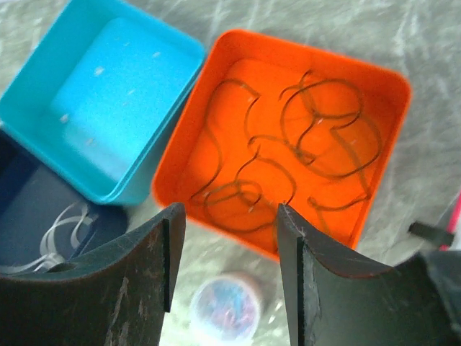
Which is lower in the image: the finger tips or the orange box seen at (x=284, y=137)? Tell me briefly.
The finger tips are lower in the image.
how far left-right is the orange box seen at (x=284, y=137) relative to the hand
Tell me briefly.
Around 4.9 cm right.
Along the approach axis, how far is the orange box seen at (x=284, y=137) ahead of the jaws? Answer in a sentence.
The orange box seen at (x=284, y=137) is 15.3 cm ahead.
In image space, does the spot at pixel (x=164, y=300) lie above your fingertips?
No.
